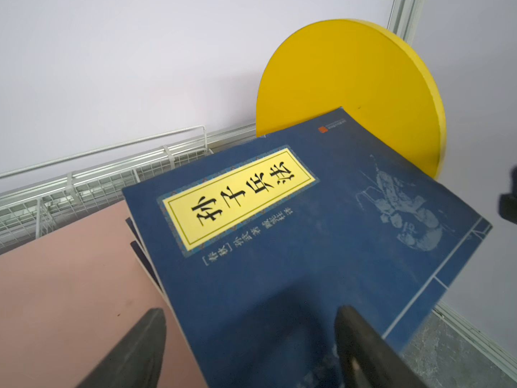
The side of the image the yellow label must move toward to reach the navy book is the right.
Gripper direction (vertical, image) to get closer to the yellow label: up.
